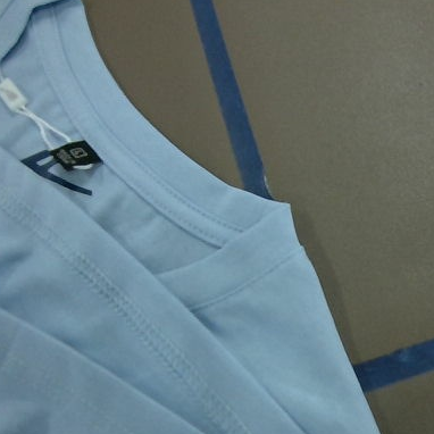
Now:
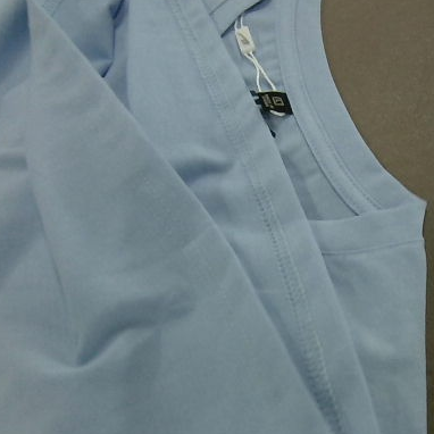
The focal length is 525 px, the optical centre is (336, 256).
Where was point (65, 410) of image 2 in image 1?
out of view
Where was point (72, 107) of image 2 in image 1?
out of view
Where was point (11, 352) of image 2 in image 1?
out of view
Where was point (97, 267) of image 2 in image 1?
out of view
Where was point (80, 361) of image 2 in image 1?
out of view
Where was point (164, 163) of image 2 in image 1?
out of view
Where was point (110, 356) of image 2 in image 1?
out of view
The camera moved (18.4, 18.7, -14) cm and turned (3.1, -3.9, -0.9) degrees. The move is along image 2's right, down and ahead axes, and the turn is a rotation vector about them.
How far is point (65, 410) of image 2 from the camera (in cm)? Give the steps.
Same point in image 1: out of view, so can't triangulate
Depth ≈ 21.1 cm
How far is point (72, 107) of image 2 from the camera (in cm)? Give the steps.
Same point in image 1: out of view, so can't triangulate
Depth ≈ 25.8 cm
